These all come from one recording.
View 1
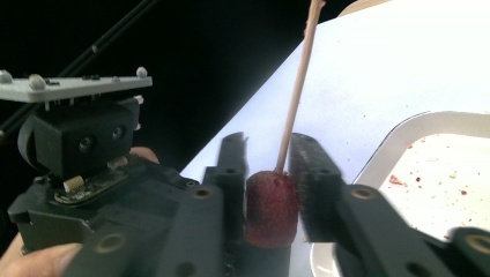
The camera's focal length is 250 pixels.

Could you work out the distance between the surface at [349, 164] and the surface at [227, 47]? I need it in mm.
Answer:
1109 millimetres.
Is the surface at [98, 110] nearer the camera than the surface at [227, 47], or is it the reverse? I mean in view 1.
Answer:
The surface at [98, 110].
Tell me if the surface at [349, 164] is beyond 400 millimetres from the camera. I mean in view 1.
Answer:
No.
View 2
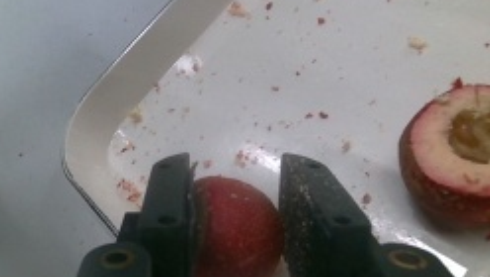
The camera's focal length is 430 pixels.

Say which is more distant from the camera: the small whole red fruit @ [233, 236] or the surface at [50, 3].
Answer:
The surface at [50, 3].
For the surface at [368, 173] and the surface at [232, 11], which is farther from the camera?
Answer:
The surface at [232, 11].
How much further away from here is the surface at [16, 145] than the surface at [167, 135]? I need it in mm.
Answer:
40 millimetres.
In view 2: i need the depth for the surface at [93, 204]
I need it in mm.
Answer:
132 millimetres.
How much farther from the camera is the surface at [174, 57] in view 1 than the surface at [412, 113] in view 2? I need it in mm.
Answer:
1007 millimetres.
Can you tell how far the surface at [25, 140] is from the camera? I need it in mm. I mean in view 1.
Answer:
119 millimetres.
